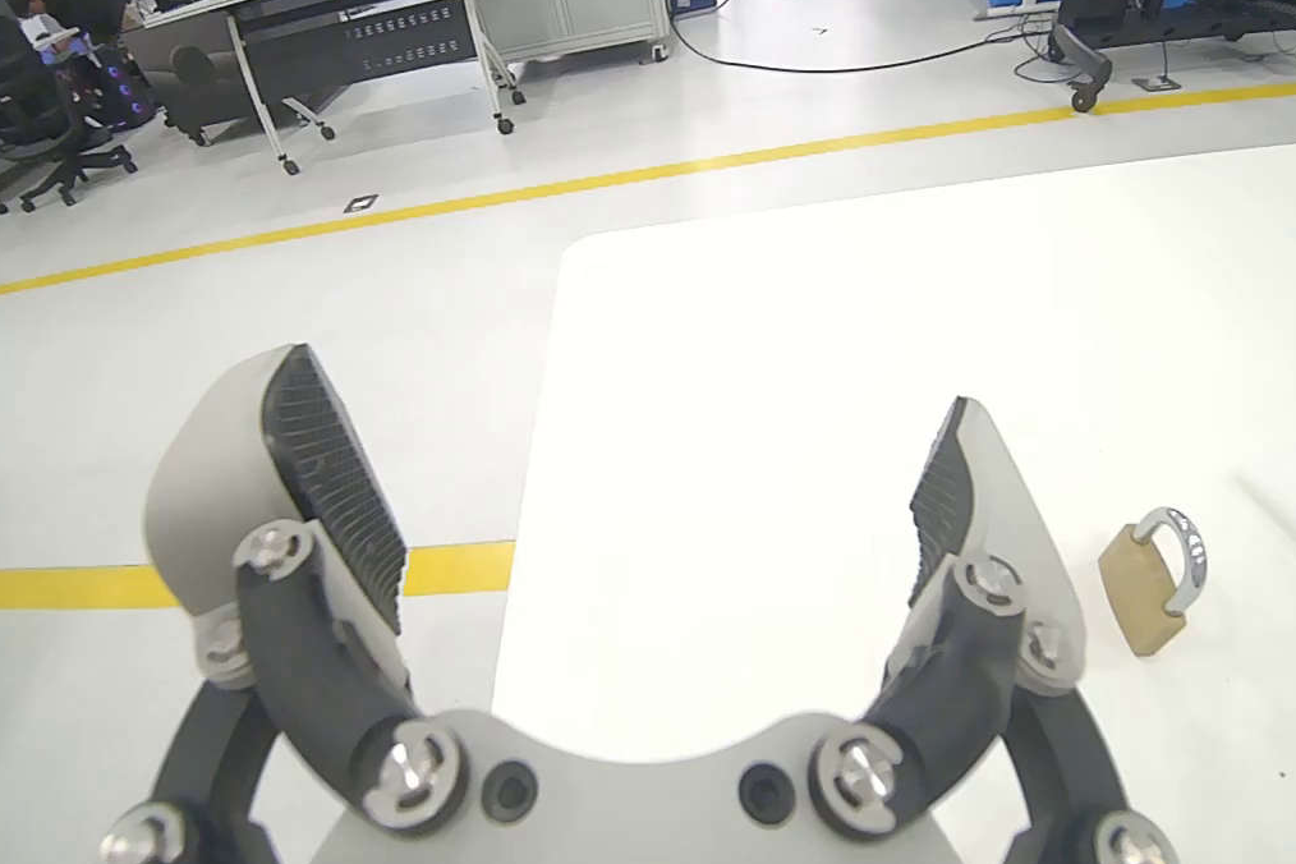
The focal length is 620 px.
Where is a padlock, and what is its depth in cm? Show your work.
Pixel: (1149, 602)
Opposite edges: (1133, 526), (1183, 627)
Apparent size = sqrt((1183 - 1133)^2 + (627 - 526)^2) = 113 px
True size ≈ 4.1 cm
Distance = focal length * true size / apparent size = 620 * 4.1 / 113 = 22.5 cm
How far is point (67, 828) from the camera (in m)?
0.901
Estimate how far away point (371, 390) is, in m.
1.573
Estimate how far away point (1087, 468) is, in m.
0.305
